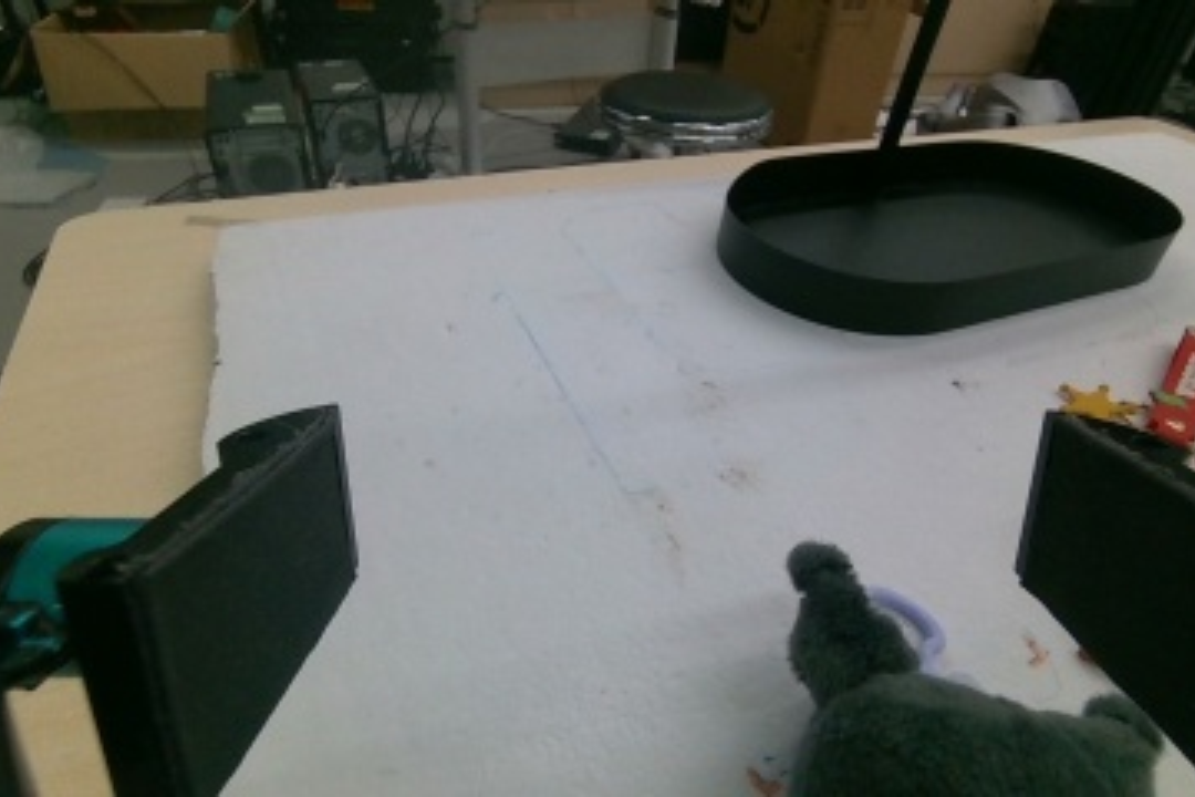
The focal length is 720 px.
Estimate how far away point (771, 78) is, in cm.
222.2
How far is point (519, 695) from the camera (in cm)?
19.6
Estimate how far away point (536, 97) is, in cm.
247.6
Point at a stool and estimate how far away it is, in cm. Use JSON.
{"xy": [678, 111], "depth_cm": 120.3}
